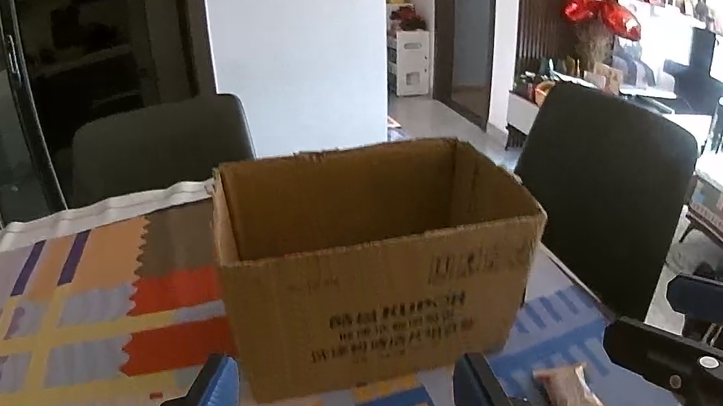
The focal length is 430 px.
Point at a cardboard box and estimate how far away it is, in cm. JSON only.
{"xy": [379, 266], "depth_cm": 26.6}
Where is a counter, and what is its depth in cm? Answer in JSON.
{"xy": [75, 335], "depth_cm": 39.5}
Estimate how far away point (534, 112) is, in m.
2.129
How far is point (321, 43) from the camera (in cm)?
129.4
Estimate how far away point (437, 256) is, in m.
0.271
